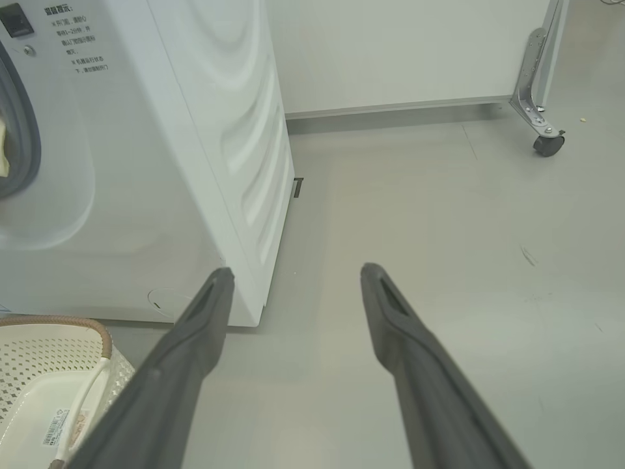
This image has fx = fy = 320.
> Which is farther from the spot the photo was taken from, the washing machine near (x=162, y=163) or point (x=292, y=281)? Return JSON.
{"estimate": "point (x=292, y=281)"}
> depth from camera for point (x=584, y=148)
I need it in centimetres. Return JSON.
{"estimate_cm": 79.6}
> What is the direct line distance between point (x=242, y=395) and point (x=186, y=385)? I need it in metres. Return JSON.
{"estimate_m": 0.466}
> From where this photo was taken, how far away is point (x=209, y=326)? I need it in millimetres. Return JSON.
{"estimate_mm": 84}
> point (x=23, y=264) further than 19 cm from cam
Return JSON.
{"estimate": true}
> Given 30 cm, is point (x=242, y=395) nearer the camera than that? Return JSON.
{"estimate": false}
